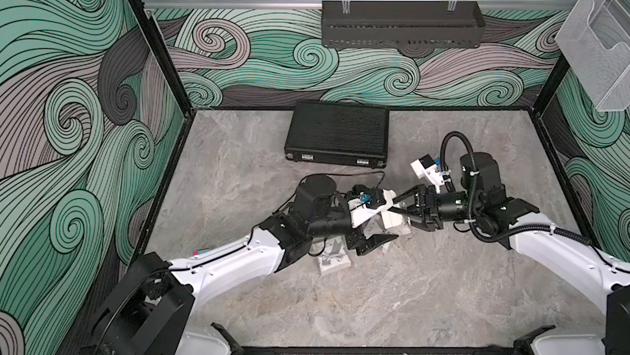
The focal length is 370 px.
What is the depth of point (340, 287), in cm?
86.5
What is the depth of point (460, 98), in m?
1.252
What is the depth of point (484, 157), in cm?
67.9
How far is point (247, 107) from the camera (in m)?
1.284
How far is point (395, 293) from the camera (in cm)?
85.6
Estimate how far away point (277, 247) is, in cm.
59.0
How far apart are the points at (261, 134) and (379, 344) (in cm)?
68.6
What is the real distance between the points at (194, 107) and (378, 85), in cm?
63.3
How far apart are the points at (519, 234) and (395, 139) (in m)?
0.611
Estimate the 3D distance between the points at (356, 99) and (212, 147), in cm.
49.3
